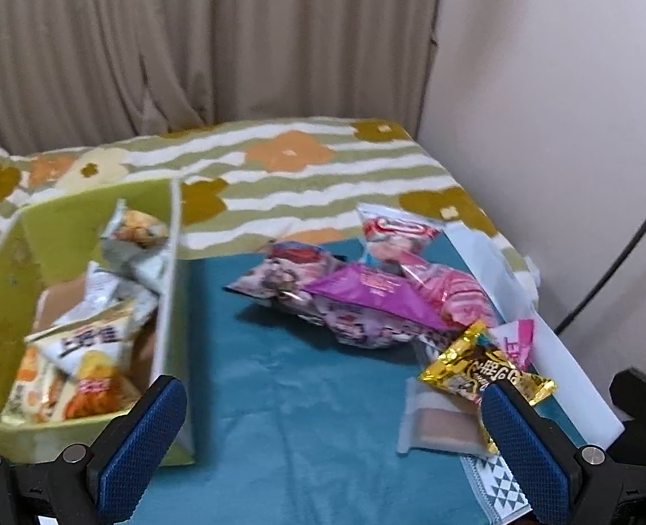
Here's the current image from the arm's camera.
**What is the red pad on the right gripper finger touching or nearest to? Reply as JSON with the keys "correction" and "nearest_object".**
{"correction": "the pad is blue, not red", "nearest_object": "gold packet"}

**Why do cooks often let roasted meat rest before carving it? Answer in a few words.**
So it keeps its juices.

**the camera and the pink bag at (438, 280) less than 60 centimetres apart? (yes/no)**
yes

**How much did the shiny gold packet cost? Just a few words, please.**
Can't tell from the photo.

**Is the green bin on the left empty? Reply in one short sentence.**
No, there are several packets in it.

